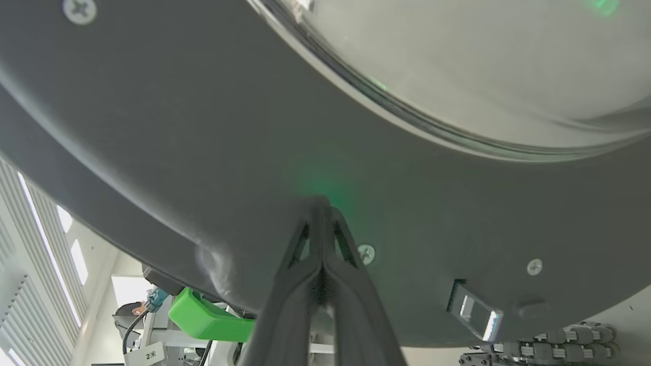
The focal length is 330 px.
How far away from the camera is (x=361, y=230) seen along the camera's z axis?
12.4cm

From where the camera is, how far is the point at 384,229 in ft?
0.415

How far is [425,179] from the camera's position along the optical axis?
0.125 metres

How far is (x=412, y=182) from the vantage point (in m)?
0.124
